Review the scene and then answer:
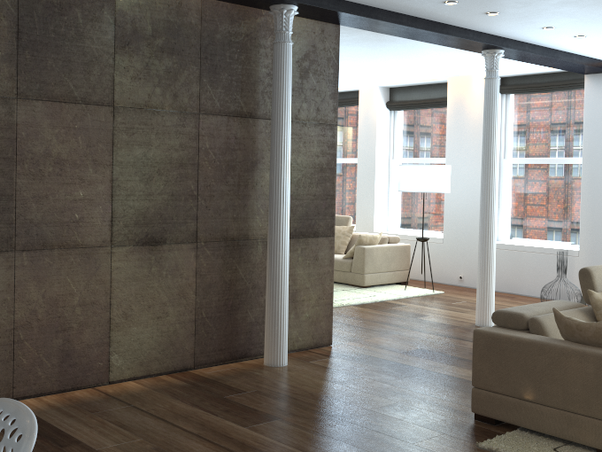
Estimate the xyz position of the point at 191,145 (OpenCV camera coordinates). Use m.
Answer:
(-0.85, -0.62, 6.01)

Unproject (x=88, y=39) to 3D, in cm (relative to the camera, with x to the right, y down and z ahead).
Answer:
(-148, -130, 536)

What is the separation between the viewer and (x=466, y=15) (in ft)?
23.0

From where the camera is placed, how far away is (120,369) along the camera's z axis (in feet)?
18.8

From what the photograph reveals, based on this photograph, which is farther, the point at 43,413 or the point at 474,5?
the point at 474,5

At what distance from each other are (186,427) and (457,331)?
4010 mm

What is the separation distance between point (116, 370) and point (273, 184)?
1878 mm

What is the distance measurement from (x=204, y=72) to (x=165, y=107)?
18.4 inches

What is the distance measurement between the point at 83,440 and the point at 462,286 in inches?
310

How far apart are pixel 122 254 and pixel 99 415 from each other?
1216 mm

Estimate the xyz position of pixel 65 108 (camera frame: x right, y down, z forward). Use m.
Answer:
(-1.61, -0.80, 5.28)

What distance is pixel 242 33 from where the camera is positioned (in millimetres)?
6280

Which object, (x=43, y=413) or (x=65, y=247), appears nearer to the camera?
(x=43, y=413)

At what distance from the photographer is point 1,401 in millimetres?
2392

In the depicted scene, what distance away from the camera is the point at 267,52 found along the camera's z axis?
6.48m

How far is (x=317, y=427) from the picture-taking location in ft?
16.0

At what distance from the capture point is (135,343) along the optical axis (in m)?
5.79

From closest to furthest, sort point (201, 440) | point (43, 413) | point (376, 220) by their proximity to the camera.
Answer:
point (201, 440), point (43, 413), point (376, 220)

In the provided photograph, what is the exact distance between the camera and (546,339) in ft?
15.9

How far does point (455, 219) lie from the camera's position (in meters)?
11.5

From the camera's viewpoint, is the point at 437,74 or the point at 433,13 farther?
the point at 437,74

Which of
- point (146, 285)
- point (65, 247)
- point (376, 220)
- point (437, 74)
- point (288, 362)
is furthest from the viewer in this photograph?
point (376, 220)

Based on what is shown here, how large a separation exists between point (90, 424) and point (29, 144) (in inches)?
73.2
